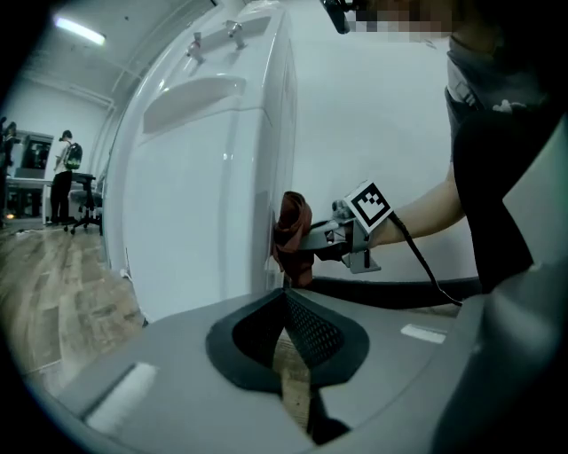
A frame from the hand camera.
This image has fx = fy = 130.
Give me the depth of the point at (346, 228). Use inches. around 8.8 inches
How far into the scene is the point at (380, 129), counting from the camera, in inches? around 13.8 inches
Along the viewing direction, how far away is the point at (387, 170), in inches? around 14.5 inches
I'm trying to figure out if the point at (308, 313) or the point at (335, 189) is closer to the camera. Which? the point at (308, 313)
